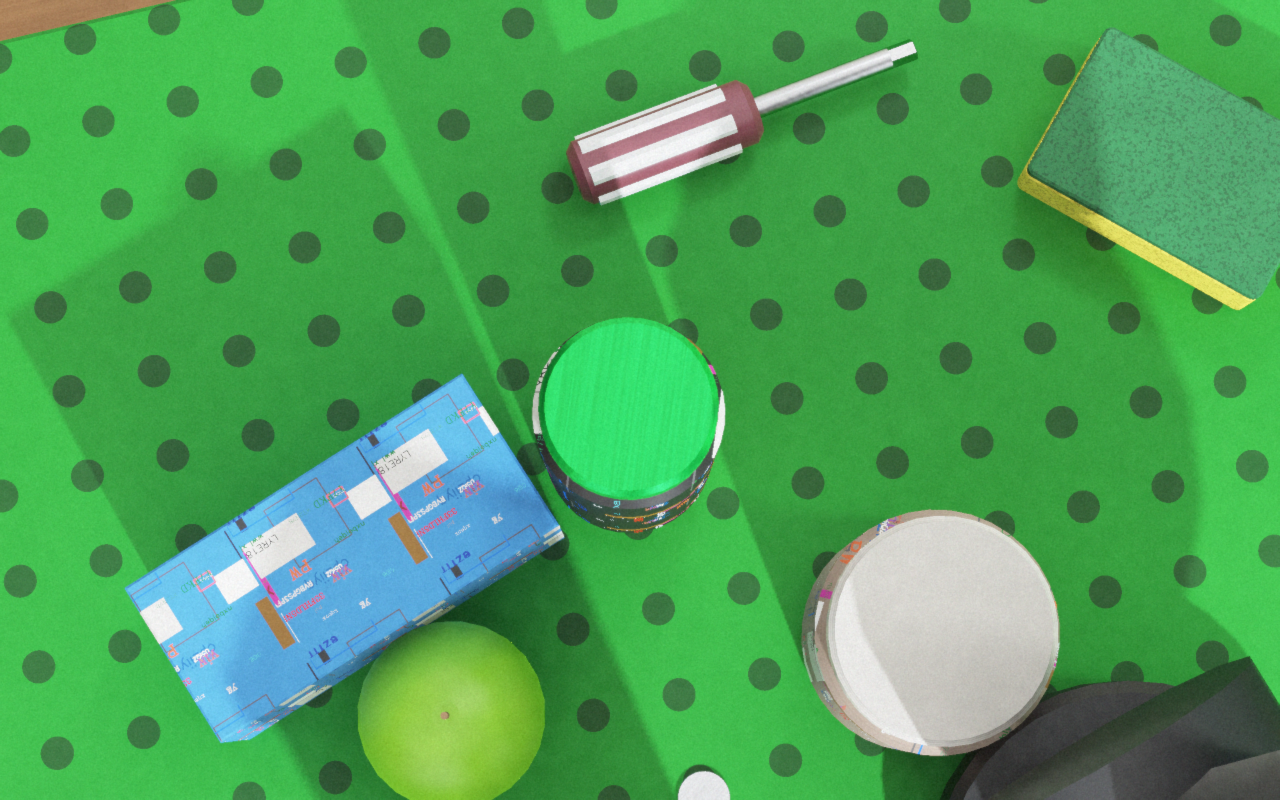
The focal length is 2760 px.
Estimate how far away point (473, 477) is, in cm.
92.8
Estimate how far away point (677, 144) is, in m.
0.988
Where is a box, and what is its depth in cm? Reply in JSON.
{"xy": [344, 562], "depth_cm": 92.5}
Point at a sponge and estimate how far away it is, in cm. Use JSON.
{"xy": [1166, 168], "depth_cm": 98.1}
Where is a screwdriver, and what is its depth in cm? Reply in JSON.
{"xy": [701, 128], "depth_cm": 98.9}
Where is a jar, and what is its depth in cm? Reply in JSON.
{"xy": [628, 423], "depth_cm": 84.9}
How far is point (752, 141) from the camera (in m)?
0.998
